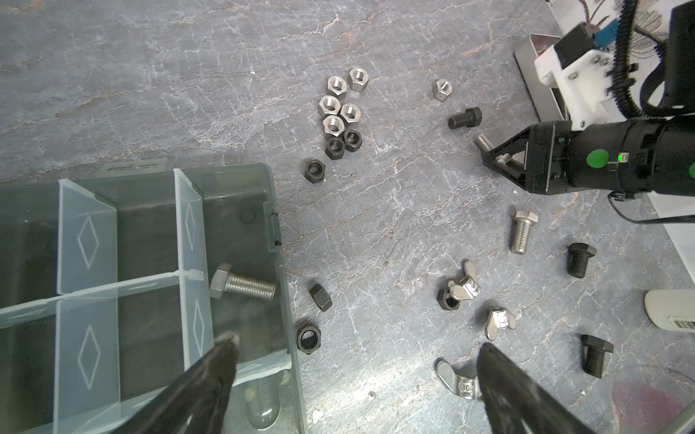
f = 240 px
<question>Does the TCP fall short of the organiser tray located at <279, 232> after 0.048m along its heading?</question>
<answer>Yes</answer>
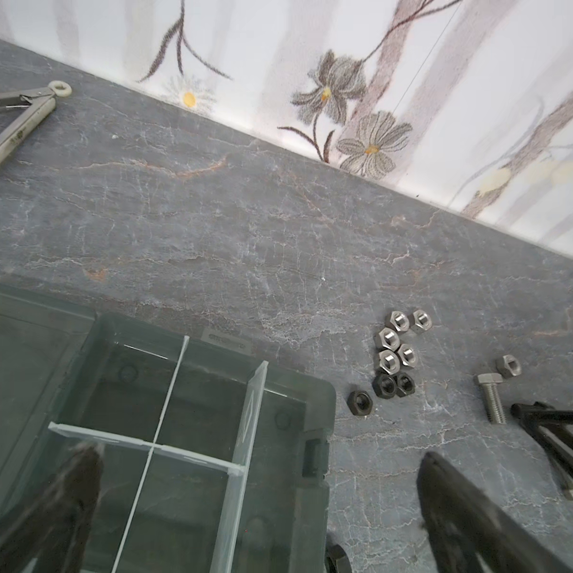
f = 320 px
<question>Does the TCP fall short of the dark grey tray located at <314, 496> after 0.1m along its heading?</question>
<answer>No</answer>
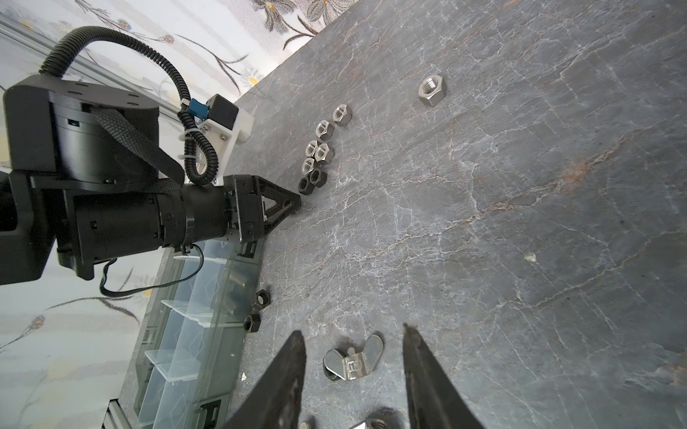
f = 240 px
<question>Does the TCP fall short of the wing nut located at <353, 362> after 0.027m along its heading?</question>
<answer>Yes</answer>
